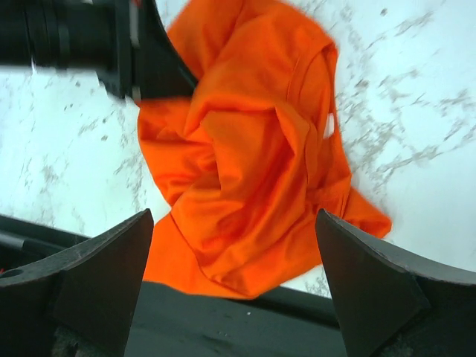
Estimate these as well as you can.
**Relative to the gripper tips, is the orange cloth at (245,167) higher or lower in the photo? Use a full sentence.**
The orange cloth at (245,167) is higher in the photo.

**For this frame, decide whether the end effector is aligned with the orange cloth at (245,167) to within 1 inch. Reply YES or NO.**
NO.

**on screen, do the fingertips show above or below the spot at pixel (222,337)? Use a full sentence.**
In the image, the fingertips are above the spot at pixel (222,337).

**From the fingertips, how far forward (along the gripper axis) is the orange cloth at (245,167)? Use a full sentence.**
The orange cloth at (245,167) lies ahead of the gripper tips, along the gripper axis, by 4.1 inches.

